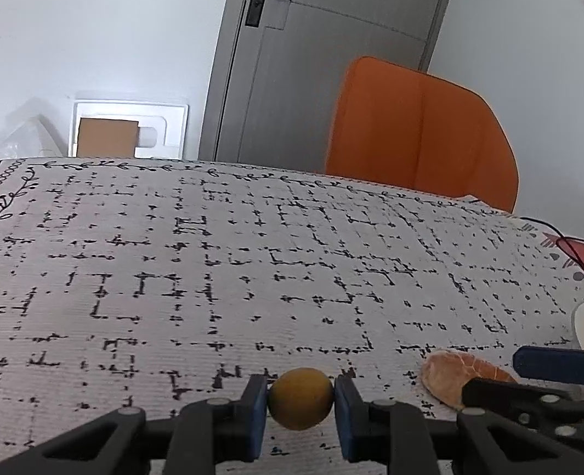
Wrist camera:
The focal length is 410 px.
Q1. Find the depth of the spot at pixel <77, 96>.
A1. about 138.8cm

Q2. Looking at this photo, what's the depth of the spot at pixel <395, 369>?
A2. about 21.8cm

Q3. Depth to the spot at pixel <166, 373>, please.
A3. about 17.9cm

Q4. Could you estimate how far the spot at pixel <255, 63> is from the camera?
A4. about 149.8cm

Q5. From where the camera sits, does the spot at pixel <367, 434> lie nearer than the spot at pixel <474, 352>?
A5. yes

